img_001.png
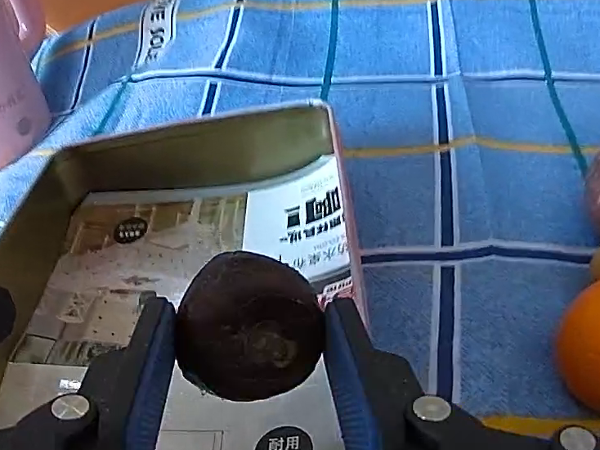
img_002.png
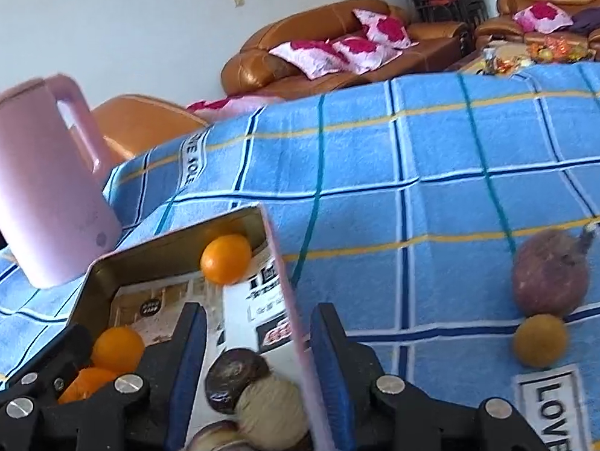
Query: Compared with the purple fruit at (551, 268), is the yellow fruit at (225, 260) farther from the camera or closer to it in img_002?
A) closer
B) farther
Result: B)
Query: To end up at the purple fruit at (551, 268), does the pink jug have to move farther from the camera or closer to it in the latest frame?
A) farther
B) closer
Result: B)
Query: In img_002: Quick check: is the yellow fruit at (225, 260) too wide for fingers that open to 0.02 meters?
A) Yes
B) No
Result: A)
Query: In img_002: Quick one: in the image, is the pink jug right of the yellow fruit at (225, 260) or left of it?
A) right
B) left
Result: B)
